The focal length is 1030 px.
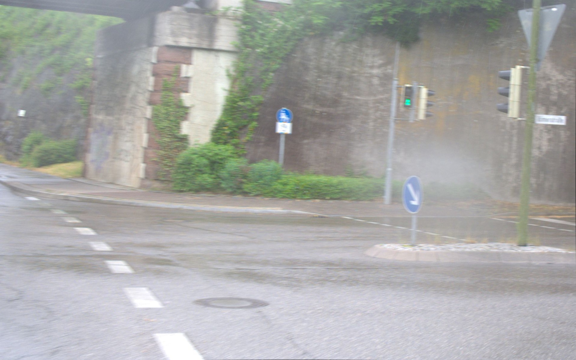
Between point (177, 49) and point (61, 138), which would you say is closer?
point (177, 49)

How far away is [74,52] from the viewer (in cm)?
5073

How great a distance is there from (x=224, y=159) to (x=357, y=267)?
1520 cm

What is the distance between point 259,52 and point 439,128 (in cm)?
623

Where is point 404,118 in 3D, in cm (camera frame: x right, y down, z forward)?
(337, -163, 2931)

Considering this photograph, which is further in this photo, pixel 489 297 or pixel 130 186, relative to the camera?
pixel 130 186

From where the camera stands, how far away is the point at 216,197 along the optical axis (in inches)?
1126

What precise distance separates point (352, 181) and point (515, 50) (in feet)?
19.9

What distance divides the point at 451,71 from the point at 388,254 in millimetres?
14307

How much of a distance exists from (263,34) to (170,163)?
4.90 metres

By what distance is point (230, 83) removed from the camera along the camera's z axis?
3180 cm

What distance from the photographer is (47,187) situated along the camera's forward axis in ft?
110

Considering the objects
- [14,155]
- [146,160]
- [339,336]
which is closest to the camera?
[339,336]

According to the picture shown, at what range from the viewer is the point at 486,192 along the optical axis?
28.6m

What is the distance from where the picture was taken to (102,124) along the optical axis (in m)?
38.3

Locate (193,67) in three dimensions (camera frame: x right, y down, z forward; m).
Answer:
(-2.82, -3.28, 31.31)

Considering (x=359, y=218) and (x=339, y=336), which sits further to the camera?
(x=359, y=218)

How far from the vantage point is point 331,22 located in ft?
98.4

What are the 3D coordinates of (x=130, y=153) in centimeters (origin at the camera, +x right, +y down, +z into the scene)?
(-519, -76, 3422)

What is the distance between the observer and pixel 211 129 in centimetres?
3157

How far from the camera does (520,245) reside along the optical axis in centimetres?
1736

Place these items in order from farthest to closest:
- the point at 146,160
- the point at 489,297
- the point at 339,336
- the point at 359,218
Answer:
the point at 146,160 > the point at 359,218 > the point at 489,297 > the point at 339,336

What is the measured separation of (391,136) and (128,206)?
7748mm
